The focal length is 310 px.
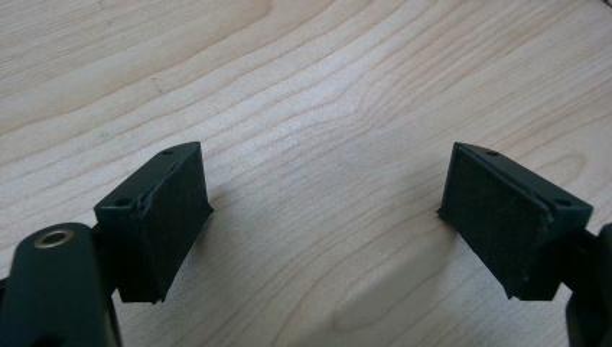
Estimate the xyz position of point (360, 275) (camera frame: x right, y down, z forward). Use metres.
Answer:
(0.016, 0.031, 0.094)

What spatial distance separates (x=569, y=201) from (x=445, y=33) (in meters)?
0.103

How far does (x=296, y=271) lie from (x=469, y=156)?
5.8 cm

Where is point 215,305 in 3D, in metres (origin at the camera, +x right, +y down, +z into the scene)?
(-0.026, 0.038, 0.090)

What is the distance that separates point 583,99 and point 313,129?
0.357 ft

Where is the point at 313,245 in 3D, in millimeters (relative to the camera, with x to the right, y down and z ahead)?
(2, 22, 98)

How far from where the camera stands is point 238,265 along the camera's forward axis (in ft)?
0.312

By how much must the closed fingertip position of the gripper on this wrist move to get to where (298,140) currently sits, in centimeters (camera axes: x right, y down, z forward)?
(-0.8, -0.7, 0.6)

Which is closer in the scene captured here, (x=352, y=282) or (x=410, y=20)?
(x=352, y=282)

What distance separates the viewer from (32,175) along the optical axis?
0.349ft

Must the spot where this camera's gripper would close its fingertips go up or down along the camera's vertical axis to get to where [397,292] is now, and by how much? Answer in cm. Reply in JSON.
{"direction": "down", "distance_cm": 4.0}

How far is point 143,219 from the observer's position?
0.060 metres

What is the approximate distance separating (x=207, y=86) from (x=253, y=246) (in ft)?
0.219

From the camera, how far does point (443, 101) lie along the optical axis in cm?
12.2

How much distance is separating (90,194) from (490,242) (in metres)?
0.120

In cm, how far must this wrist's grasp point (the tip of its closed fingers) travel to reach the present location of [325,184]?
0.8

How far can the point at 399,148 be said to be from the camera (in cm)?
11.3

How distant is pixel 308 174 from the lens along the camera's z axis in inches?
4.26

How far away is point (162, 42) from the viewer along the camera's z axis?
0.133 metres

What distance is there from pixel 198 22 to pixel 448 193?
0.124m

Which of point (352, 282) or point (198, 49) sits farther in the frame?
point (198, 49)

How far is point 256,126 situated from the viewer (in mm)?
116

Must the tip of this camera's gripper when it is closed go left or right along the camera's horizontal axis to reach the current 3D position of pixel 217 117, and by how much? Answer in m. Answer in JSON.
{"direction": "left", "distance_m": 0.038}

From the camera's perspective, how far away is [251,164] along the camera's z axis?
0.359ft
